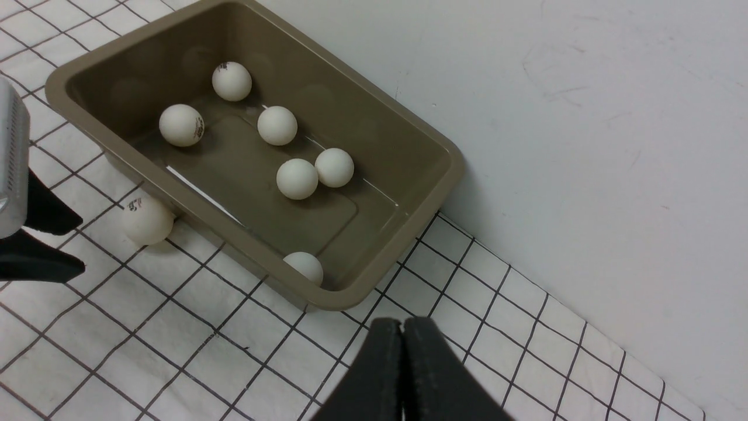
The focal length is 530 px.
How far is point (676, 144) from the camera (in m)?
0.402
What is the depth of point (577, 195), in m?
0.476
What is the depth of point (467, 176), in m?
0.534
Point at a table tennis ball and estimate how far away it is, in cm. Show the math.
Pixel: (180, 121)
Edge pixels: (181, 104), (181, 146)
Span in the image = 146 - 104 = 42 px
Physical span ≈ 4.0 cm
Distance = focal length × physical span / span in the image = 530 × 4.0 / 42 = 50.5 cm
